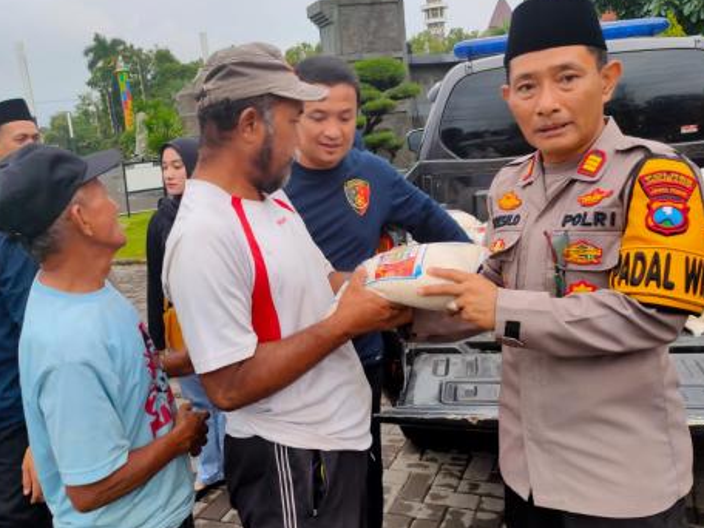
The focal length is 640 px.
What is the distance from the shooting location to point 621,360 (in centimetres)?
140

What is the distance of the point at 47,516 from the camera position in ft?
6.63

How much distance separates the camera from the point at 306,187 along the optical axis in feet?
7.35

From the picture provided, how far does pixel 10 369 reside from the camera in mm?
1976

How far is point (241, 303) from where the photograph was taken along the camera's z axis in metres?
1.37

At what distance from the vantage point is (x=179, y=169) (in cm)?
336

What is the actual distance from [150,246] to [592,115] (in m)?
2.34

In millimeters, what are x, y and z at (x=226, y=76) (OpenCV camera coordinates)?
(-291, -433, 1446)

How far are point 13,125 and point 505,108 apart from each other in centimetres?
293

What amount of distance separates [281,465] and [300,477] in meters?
0.05

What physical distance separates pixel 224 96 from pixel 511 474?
1158 millimetres

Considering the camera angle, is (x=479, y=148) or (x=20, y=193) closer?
(x=20, y=193)

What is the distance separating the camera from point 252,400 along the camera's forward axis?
1412mm

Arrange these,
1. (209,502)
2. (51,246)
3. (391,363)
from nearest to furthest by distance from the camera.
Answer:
1. (51,246)
2. (391,363)
3. (209,502)

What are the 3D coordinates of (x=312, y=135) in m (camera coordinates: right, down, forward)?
(-0.14, -0.44, 2.16)

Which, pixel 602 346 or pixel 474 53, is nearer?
pixel 602 346

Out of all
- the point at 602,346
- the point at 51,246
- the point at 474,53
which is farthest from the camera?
the point at 474,53

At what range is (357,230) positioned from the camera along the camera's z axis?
2251 millimetres

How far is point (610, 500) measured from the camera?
1.42 metres

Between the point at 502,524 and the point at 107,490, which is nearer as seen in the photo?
the point at 107,490

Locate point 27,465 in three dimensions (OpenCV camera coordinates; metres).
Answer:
(-0.99, 0.61, 1.90)

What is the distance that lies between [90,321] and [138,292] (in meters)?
7.20

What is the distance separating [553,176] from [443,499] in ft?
7.18
